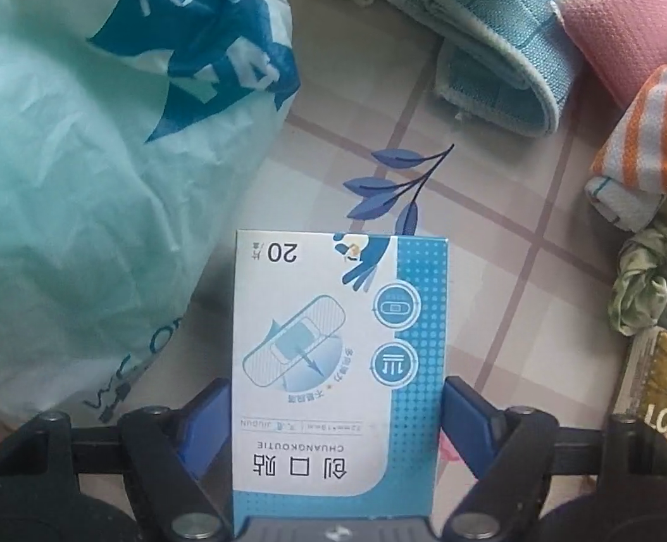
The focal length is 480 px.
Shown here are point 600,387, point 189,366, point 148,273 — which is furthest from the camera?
point 600,387

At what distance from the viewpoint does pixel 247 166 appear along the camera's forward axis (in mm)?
133

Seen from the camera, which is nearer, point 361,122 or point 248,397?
point 248,397

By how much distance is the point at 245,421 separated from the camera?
0.13 meters

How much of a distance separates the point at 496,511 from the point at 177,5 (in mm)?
120

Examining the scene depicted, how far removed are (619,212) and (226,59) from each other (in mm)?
175

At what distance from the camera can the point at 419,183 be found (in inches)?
8.13

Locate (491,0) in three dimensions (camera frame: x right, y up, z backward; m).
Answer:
(0.068, 0.117, -0.174)

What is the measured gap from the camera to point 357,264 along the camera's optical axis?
0.13 metres

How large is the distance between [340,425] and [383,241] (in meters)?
0.05

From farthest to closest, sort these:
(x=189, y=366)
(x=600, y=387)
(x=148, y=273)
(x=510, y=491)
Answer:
(x=600, y=387) → (x=189, y=366) → (x=148, y=273) → (x=510, y=491)

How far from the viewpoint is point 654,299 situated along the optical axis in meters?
0.18

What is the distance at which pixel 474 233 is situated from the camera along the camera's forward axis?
212mm

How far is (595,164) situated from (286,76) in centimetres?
14.8

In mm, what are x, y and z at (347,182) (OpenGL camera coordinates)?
(6, 38, -202)

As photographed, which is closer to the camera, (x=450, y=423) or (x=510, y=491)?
(x=510, y=491)

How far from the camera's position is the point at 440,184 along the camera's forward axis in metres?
0.21

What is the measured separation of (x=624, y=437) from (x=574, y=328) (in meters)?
0.15

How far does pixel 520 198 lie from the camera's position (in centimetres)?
21.5

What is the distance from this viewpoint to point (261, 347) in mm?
129

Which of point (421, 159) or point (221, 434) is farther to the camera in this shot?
point (421, 159)

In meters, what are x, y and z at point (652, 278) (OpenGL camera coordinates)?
(0.147, -0.003, -0.183)

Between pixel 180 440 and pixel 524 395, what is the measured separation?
175mm
